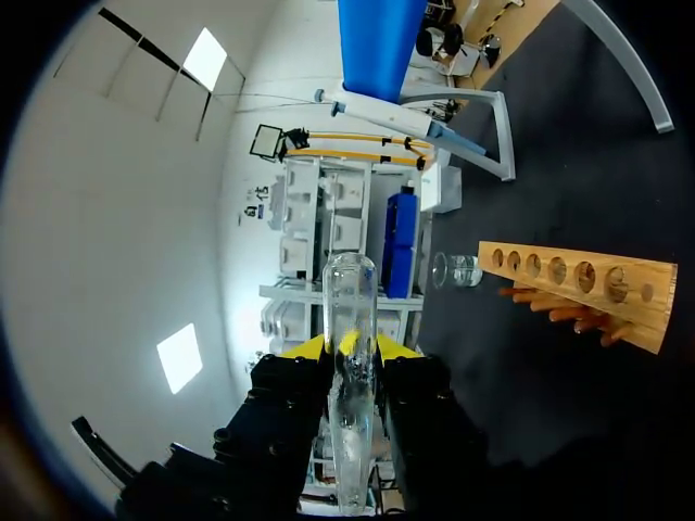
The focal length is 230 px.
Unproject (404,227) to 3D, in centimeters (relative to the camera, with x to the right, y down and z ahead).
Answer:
(40.4, -20.2, 174.2)

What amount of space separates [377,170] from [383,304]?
4.262 ft

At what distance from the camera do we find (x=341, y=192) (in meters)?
1.729

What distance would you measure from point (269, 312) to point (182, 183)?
4.936 ft

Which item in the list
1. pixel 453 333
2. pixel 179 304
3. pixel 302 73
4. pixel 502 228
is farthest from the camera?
pixel 302 73

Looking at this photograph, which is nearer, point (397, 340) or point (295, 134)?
point (295, 134)

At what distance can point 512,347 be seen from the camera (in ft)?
0.841

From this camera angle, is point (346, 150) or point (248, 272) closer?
point (346, 150)

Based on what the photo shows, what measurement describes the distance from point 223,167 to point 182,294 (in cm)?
153.5

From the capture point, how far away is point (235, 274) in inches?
96.92

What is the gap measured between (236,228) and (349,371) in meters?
2.672

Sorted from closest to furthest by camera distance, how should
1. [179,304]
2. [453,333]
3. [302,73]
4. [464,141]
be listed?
1. [464,141]
2. [453,333]
3. [179,304]
4. [302,73]

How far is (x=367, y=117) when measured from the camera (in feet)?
0.775

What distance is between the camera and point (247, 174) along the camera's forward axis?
2.327m

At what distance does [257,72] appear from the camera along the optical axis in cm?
216.6

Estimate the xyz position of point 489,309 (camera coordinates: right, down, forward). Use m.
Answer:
(0.239, 0.099, 0.341)

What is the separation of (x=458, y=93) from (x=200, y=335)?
2.898 metres

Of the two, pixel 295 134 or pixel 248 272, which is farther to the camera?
pixel 248 272

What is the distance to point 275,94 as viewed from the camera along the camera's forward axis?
2210 millimetres

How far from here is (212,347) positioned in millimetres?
2309

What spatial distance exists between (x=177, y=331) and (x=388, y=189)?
2.592m

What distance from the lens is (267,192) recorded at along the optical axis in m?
2.344

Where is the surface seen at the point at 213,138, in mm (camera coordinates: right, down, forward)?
(-1546, -1280, 1974)
